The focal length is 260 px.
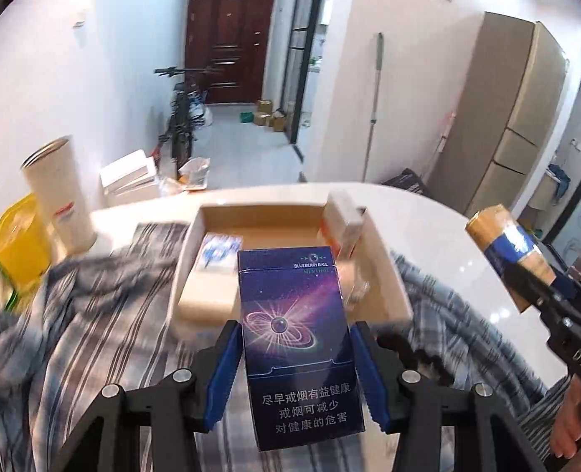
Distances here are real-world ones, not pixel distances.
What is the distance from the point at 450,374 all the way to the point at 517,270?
13.8 cm

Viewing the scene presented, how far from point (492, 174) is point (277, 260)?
172.4 centimetres

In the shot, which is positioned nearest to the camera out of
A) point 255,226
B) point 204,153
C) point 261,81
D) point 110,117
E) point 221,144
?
point 255,226

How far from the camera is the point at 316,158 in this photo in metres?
1.614

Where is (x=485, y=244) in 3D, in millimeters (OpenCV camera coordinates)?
(149, 3, 156)

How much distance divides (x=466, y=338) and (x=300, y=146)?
241.7 centimetres

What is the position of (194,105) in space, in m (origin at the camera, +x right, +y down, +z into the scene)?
(-1.030, -1.438, 2.392)

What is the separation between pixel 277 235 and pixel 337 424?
28.7 cm

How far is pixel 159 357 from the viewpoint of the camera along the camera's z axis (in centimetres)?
21.6

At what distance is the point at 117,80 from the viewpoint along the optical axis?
3.540 feet

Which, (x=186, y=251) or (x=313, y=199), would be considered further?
(x=313, y=199)

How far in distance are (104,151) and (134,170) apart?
0.948 feet

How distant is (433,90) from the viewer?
1292mm

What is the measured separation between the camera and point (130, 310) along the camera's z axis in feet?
0.812

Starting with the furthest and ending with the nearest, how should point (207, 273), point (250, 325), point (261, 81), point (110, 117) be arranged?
1. point (261, 81)
2. point (110, 117)
3. point (207, 273)
4. point (250, 325)

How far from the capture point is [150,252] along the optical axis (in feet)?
1.036

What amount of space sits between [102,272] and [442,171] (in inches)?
79.89

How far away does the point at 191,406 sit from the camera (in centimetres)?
5.9

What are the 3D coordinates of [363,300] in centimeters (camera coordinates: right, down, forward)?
(8.7, 7.6, 29.1)

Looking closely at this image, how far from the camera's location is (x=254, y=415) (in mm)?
85

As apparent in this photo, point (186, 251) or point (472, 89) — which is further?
point (472, 89)

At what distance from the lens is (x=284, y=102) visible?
2699mm

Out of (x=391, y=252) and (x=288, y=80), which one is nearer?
(x=391, y=252)
